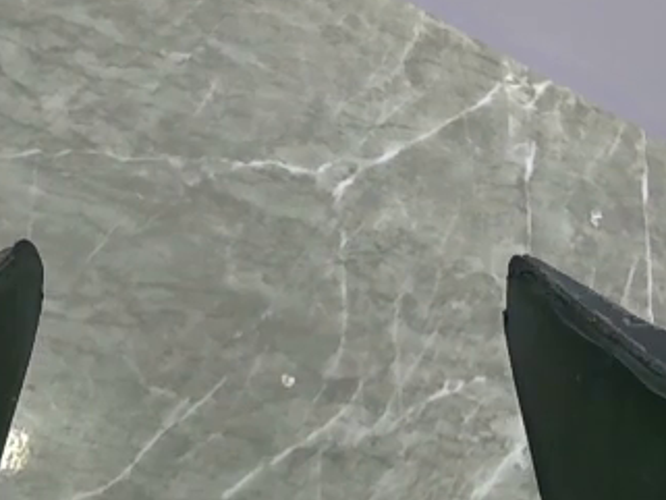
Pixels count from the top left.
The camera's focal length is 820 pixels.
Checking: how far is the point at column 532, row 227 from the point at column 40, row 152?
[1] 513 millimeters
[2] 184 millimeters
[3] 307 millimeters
3
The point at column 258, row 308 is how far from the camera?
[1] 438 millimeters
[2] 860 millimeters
1
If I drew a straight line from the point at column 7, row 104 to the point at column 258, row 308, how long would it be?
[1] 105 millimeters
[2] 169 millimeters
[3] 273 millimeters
2
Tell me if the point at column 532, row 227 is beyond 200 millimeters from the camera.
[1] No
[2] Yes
2
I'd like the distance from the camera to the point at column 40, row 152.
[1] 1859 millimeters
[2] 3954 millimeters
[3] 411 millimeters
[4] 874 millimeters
3
